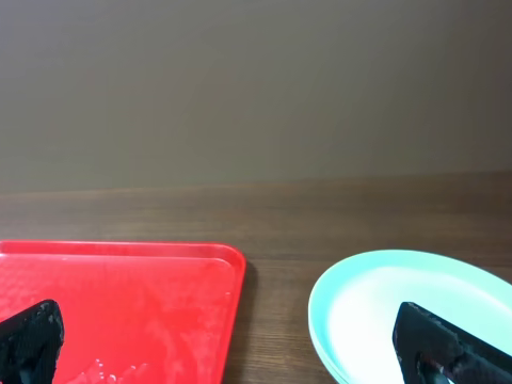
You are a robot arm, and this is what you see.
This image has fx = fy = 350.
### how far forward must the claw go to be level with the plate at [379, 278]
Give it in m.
0.202 meters

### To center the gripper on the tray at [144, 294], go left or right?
Left

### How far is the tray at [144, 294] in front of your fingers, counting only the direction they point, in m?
0.226 meters

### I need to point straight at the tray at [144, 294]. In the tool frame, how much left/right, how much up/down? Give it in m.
0.094 meters to the left; 0.191 meters down

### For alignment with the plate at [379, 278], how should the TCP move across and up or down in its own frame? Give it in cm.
14.7 centimeters to the right; 14.9 centimeters down

